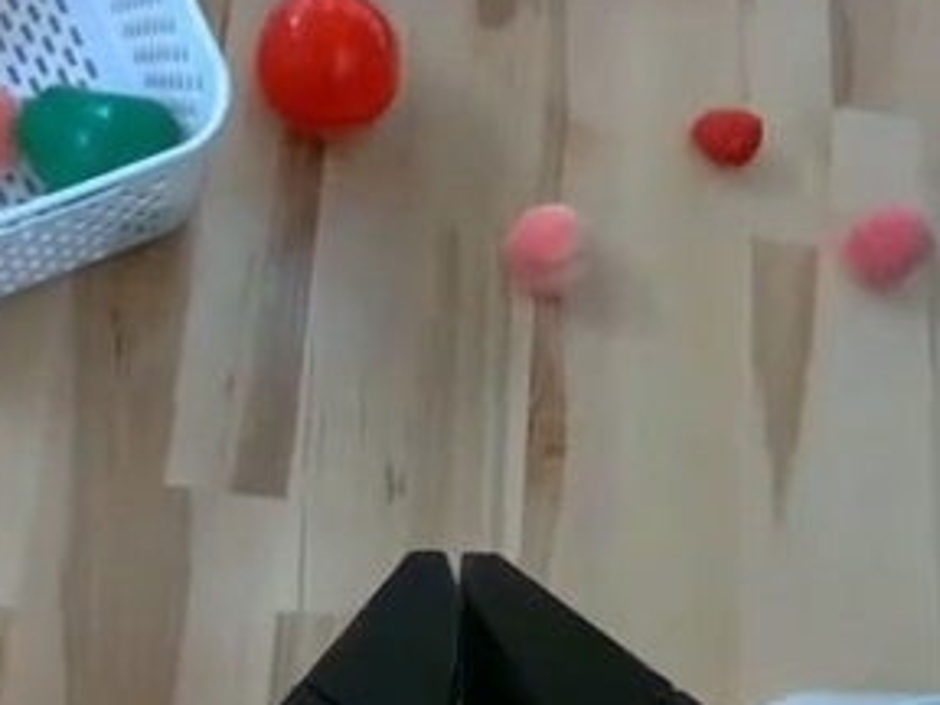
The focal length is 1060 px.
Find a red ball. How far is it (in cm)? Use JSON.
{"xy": [328, 37], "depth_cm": 38.3}
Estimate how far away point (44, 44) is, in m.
0.402
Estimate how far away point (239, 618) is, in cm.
37.2
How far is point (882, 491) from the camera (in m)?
0.431
